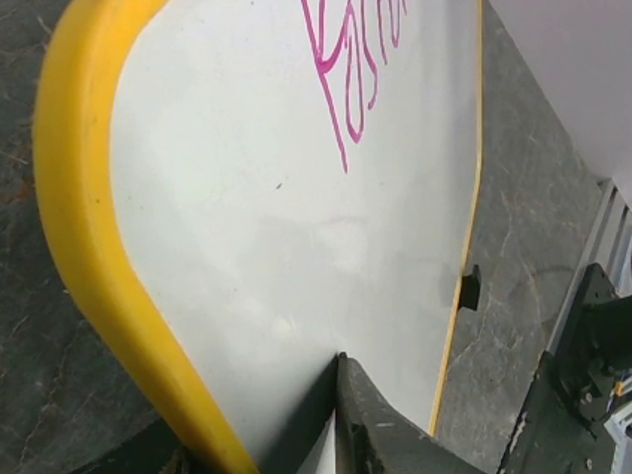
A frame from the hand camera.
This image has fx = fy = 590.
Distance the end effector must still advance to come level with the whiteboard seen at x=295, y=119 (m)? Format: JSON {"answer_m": 0.016}
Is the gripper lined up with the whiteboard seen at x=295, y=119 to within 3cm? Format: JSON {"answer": false}
